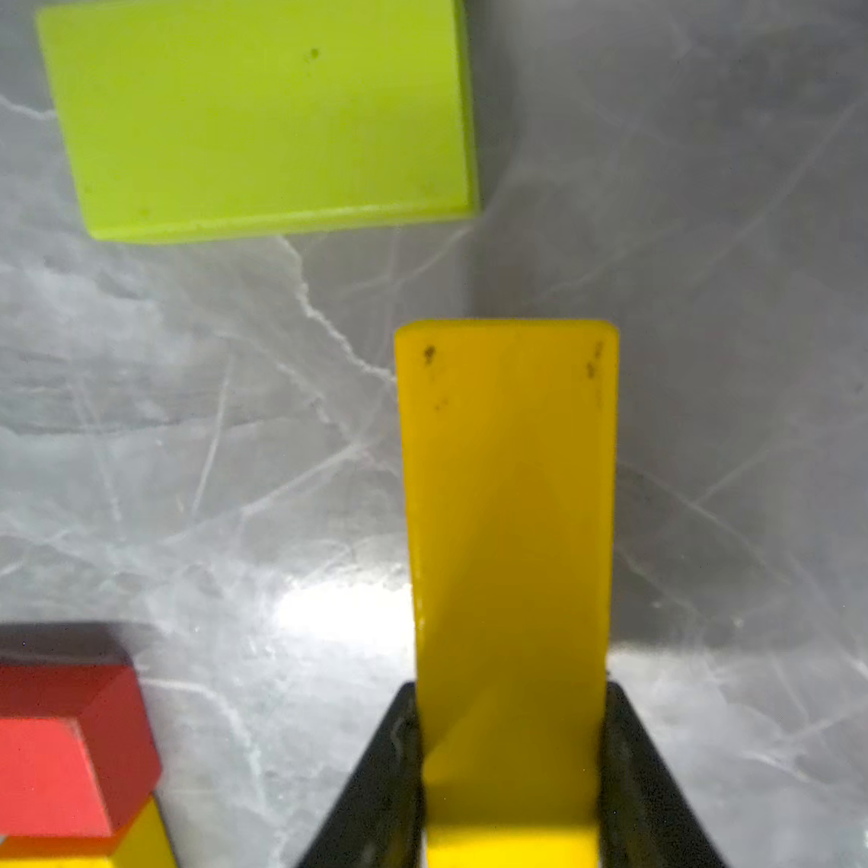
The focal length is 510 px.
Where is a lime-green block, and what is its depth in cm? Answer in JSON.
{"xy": [263, 105], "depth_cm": 7.5}
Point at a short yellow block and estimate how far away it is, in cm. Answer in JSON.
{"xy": [34, 854], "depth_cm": 11.3}
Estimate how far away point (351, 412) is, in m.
0.10
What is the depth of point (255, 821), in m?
0.12
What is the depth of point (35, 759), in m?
0.10
